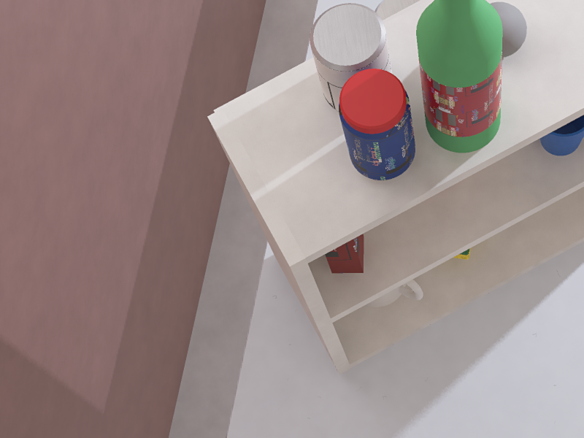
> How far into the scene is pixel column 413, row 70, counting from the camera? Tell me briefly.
About 1.34 metres from the camera.
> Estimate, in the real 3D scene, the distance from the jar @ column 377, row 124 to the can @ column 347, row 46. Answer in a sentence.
That's roughly 0.10 metres.
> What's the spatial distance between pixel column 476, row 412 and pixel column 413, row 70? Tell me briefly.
Roughly 0.53 metres.
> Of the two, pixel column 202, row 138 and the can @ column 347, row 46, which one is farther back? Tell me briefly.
Pixel column 202, row 138, I'd say.
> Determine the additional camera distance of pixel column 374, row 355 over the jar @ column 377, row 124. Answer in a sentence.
My estimate is 0.53 metres.
